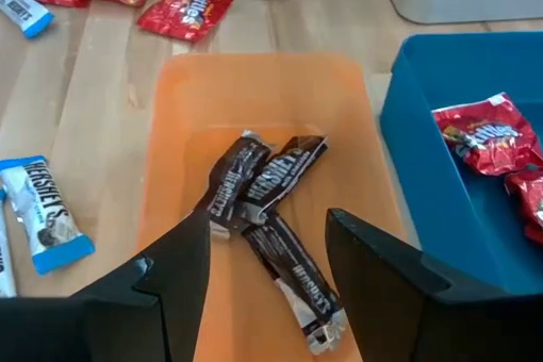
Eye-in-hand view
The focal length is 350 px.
Which side edge of the frame is the red crinkled candy wrapper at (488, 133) farthest from: left or right?

Left.

Should the gripper head left in the camera's view if it wants to get sideways closer to the red crinkled candy wrapper?

No.

